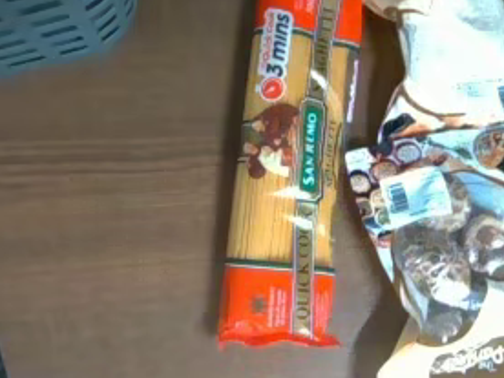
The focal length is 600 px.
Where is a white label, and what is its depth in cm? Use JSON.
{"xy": [415, 190], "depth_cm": 46.5}
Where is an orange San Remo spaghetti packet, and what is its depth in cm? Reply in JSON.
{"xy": [309, 15], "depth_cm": 46.8}
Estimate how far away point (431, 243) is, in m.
0.454
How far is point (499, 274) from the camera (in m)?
0.458
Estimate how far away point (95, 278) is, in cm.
44.9
